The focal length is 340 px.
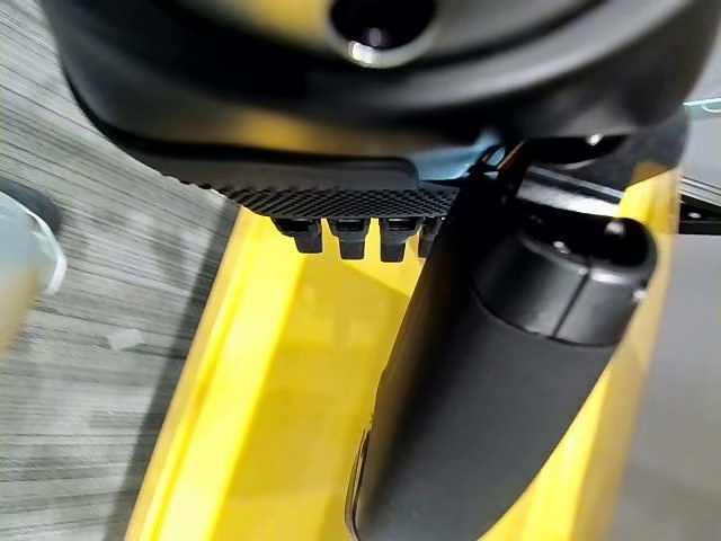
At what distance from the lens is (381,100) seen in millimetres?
49

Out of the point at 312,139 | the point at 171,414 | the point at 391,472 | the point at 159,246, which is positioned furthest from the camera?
the point at 159,246

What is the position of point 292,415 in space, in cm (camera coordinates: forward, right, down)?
(52.1, -13.0, 20.5)

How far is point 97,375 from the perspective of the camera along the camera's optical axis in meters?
0.519

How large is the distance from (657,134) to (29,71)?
0.668m

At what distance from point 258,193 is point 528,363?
0.070m

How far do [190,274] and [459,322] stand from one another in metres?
0.631

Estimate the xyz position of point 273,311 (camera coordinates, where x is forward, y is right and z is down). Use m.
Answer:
(0.483, -0.148, 0.042)

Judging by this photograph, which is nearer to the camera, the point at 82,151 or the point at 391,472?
the point at 391,472

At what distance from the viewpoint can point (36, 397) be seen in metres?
0.472

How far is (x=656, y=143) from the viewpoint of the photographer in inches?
2.13

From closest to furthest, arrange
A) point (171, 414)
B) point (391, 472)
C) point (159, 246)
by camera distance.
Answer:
1. point (391, 472)
2. point (171, 414)
3. point (159, 246)

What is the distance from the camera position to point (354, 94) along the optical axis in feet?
0.158

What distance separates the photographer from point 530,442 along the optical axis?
7.4 centimetres

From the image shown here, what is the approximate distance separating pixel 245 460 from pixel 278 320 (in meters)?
0.202

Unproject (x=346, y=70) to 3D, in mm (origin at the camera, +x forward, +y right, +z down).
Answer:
(46, -4, -28)

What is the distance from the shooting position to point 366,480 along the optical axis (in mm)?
103

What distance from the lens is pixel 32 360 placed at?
0.464 meters

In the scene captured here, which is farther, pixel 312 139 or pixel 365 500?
pixel 365 500

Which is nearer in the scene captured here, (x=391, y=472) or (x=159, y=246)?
(x=391, y=472)

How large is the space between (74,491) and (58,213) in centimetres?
42.2

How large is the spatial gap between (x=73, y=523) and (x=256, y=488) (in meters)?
0.307

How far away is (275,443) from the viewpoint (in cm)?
50.8
